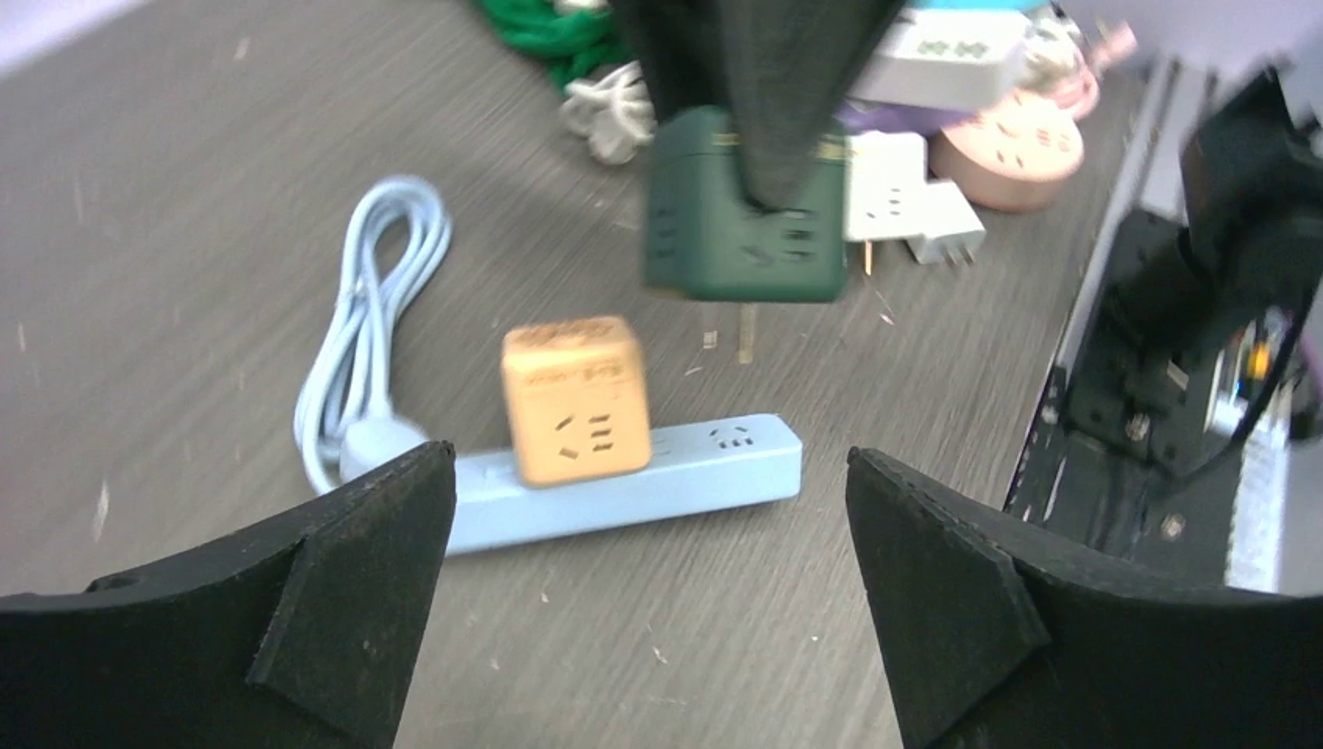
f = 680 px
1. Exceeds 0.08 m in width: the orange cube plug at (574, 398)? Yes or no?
No
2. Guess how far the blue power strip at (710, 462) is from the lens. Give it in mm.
Approximately 300 mm
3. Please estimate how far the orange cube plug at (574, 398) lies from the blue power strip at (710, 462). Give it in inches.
Approximately 2.7 in
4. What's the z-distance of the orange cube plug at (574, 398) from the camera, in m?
Approximately 0.271 m
